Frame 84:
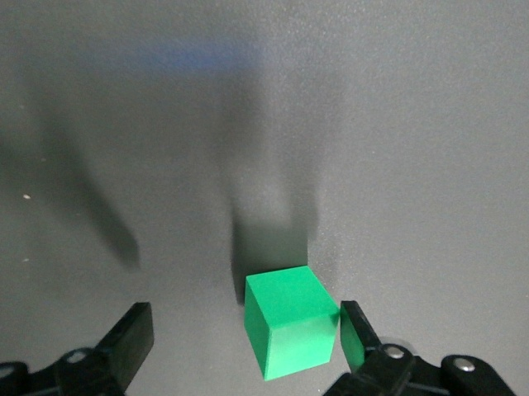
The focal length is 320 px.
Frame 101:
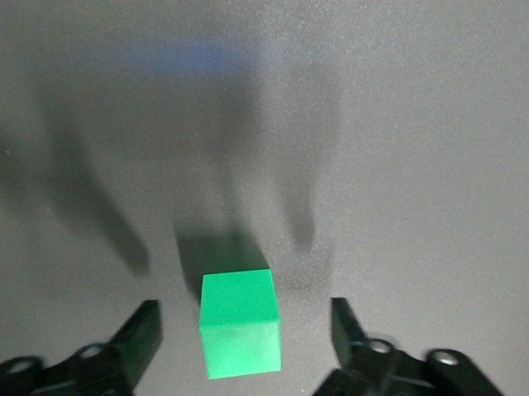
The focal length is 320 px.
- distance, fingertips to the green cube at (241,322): 3 cm.
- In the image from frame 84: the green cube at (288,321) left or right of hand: Right.
